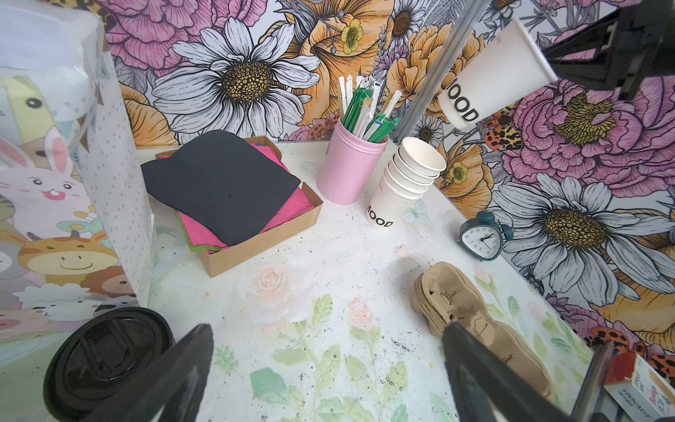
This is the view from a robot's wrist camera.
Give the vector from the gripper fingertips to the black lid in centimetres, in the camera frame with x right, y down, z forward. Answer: (-19.6, 7.5, 11.1)
